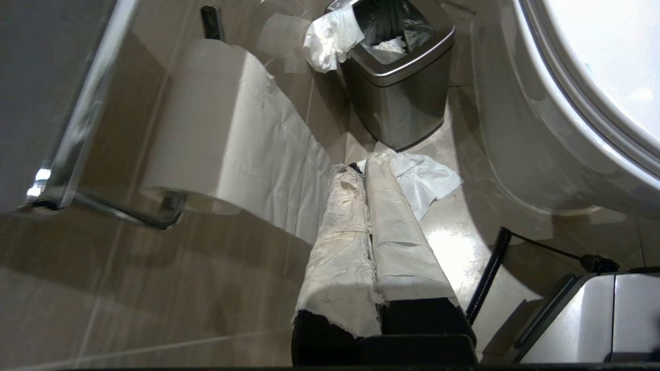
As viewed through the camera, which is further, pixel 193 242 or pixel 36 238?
pixel 193 242

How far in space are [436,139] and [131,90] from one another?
0.716 m

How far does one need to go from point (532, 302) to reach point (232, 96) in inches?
27.50

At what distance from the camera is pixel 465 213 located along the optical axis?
74.7cm

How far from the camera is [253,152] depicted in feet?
0.734

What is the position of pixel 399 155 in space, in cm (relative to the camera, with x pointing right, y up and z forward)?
(16.6, 8.6, 81.7)

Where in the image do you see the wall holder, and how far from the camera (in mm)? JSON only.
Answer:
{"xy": [155, 221], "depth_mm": 186}

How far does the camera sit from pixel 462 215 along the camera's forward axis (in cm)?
74.8

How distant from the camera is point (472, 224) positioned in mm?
735

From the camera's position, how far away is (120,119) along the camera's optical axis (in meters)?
0.235

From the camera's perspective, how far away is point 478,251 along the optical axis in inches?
28.12

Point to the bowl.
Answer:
(520, 134)

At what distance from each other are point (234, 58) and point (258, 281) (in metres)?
0.297

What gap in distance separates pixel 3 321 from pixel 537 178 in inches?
27.21

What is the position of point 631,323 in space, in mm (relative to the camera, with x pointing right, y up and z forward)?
(362, -161, 400)

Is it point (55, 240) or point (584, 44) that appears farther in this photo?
point (584, 44)

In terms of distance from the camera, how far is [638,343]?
1.282 ft

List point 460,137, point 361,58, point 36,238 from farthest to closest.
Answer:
point 460,137 → point 361,58 → point 36,238

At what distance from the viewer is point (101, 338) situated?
0.714 ft
